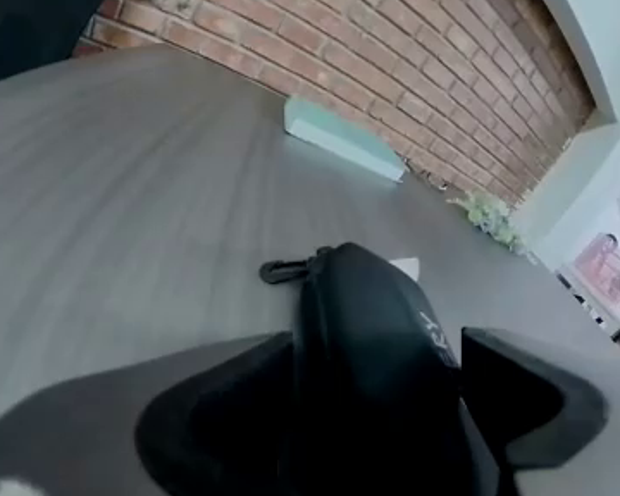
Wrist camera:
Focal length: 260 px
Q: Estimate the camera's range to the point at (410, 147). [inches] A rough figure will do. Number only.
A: 28
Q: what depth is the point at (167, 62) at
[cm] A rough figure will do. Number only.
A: 38
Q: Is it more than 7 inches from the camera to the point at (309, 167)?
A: Yes
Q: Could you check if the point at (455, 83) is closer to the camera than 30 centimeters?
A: No
